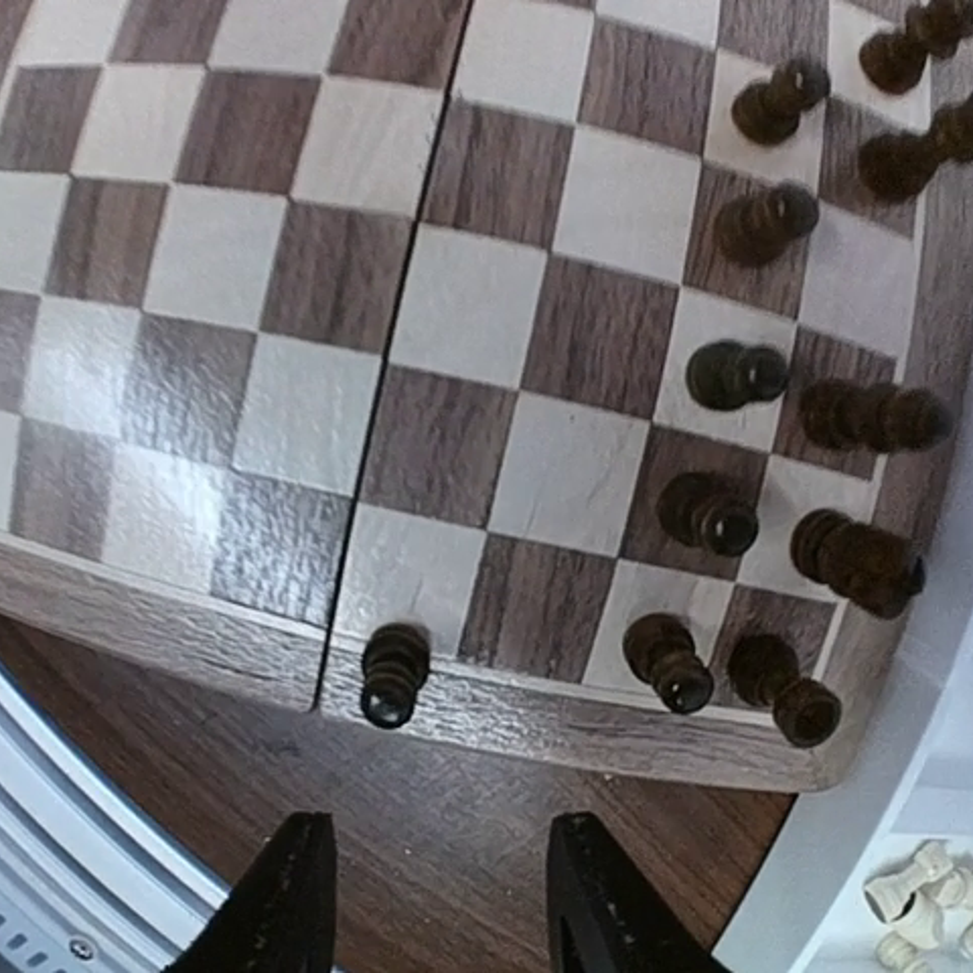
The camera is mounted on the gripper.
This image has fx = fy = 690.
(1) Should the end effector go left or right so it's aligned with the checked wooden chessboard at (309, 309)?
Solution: left
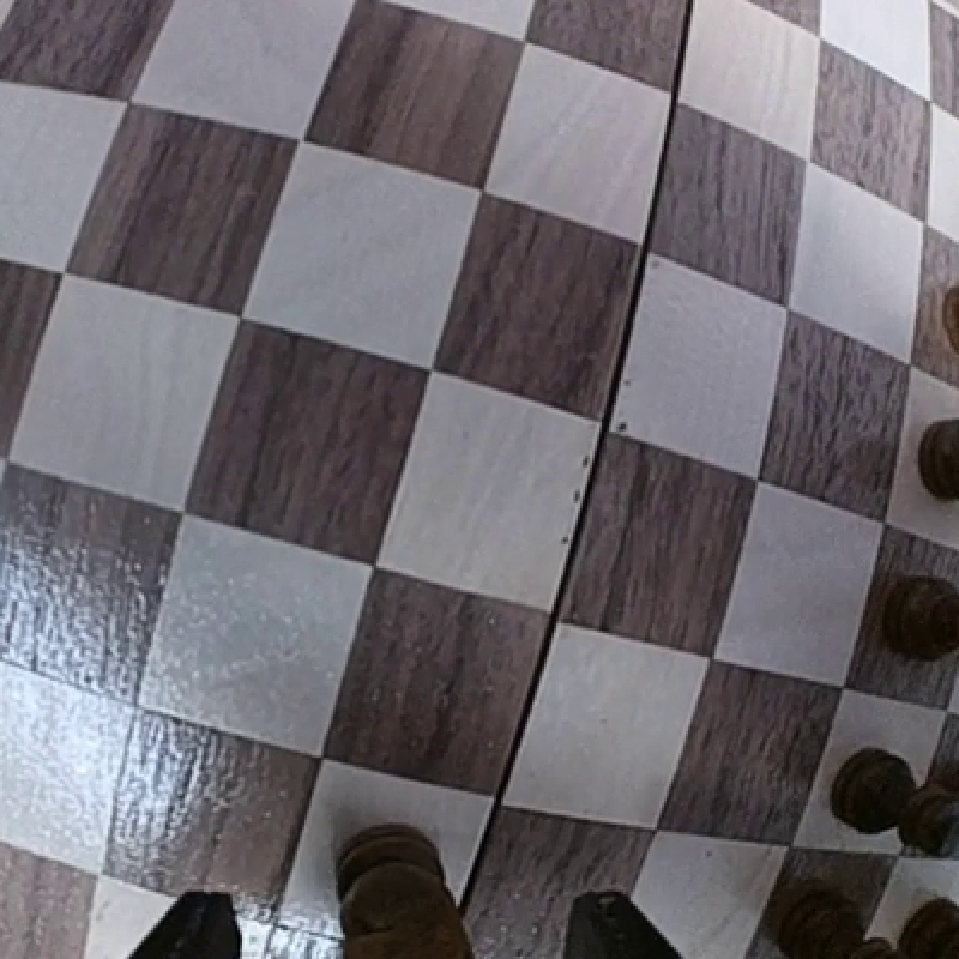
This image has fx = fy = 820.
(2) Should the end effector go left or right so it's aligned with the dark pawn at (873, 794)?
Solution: right
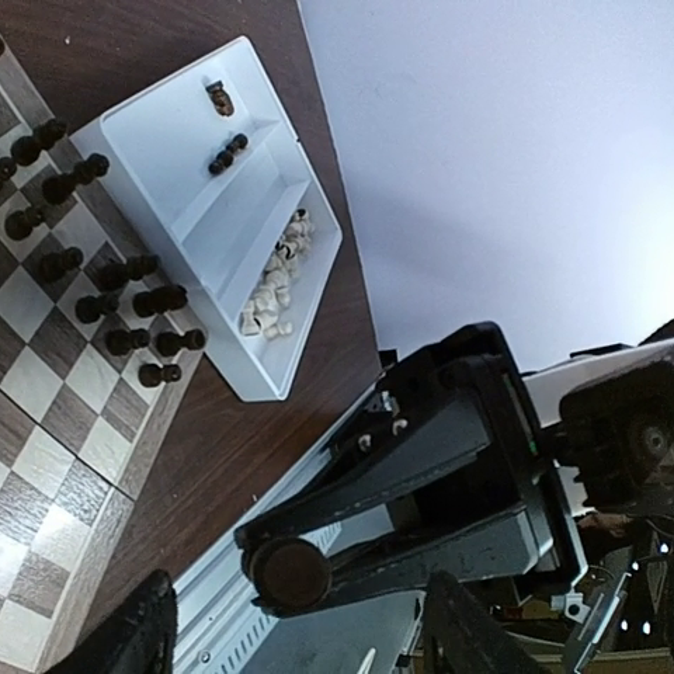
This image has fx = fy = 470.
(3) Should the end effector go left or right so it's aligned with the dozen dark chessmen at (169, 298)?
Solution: left
